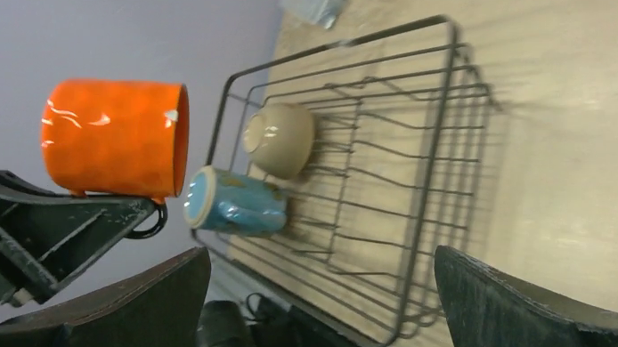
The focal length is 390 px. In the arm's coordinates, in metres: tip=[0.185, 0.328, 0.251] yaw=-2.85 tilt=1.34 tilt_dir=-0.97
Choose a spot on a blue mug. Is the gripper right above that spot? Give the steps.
Blue mug: pixel (235, 202)
Going straight down, the gripper lands at: (575, 297)
Gap right in the image ≈ -0.322 m
Gap up in the image ≈ 0.142 m
Image right, in the arm's axes = (cos(yaw), sin(yaw)) = (cos(-2.85), sin(-2.85)) = (-0.958, -0.287)
Image up, in the arm's axes = (-sin(yaw), cos(yaw)) = (0.287, -0.958)
Move = gap right * image right + gap up * image up = -0.322 * (-0.958, -0.287) + 0.142 * (0.287, -0.958) = (0.349, -0.044) m
Target = tip + move = (0.185, 0.328) + (0.349, -0.044) = (0.534, 0.284) m
Distance to move = sqrt(0.349^2 + (-0.044)^2) = 0.352 m
Lined up (within 0.02 m)? 0.352 >= 0.02, so no
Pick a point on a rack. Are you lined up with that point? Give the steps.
Rack: pixel (452, 60)
Going straight down, the gripper lands at: (575, 297)
Gap right in the image ≈ 0.007 m (measured in the arm's xy plane; from this camera angle, the point appears left of the landing spot)
Gap up in the image ≈ 0.152 m
Image right, in the arm's axes = (cos(yaw), sin(yaw)) = (cos(-2.85), sin(-2.85)) = (-0.958, -0.287)
Image up, in the arm's axes = (-sin(yaw), cos(yaw)) = (0.287, -0.958)
Move = gap right * image right + gap up * image up = 0.007 * (-0.958, -0.287) + 0.152 * (0.287, -0.958) = (0.037, -0.148) m
Target = tip + move = (0.185, 0.328) + (0.037, -0.148) = (0.222, 0.180) m
Distance to move = sqrt(0.037^2 + (-0.148)^2) = 0.153 m
Lined up (within 0.02 m)? 0.153 >= 0.02, so no
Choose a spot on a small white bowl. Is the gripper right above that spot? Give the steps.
Small white bowl: pixel (279, 140)
Going straight down, the gripper lands at: (575, 297)
Gap right in the image ≈ -0.275 m
Gap up in the image ≈ 0.225 m
Image right, in the arm's axes = (cos(yaw), sin(yaw)) = (cos(-2.85), sin(-2.85)) = (-0.958, -0.287)
Image up, in the arm's axes = (-sin(yaw), cos(yaw)) = (0.287, -0.958)
Move = gap right * image right + gap up * image up = -0.275 * (-0.958, -0.287) + 0.225 * (0.287, -0.958) = (0.328, -0.137) m
Target = tip + move = (0.185, 0.328) + (0.328, -0.137) = (0.513, 0.191) m
Distance to move = sqrt(0.328^2 + (-0.137)^2) = 0.355 m
Lined up (within 0.02 m)? 0.355 >= 0.02, so no
